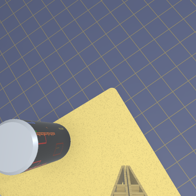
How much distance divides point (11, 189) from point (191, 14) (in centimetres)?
45.0

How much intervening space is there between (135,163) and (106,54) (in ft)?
0.66

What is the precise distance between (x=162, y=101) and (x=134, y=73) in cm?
6.9

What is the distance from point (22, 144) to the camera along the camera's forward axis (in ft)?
0.77

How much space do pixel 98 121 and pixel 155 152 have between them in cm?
11.0

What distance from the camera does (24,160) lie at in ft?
0.76

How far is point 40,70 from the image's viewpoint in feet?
1.27

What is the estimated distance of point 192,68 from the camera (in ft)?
1.08

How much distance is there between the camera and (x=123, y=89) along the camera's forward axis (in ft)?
1.14

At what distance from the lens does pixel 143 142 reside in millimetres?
324

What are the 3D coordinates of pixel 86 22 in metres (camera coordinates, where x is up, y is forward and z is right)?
(0.147, 0.385, -0.022)

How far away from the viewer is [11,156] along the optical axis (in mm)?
236

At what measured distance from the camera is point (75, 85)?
14.47 inches

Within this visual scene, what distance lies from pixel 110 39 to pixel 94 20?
0.173 feet

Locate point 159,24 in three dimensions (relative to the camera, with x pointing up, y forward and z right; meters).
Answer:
(0.136, 0.355, 0.112)

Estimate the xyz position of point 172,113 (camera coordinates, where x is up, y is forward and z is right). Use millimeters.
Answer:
(-26, 324, 126)

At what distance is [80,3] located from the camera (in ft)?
1.30
